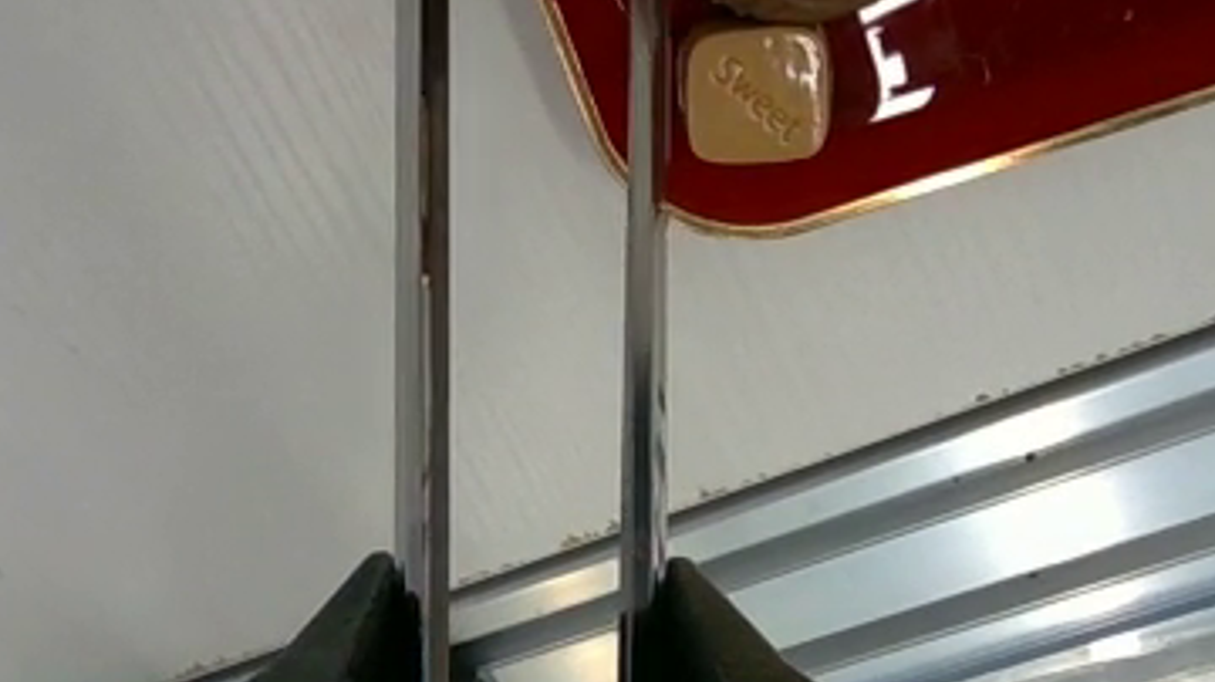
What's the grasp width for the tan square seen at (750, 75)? 1 inch
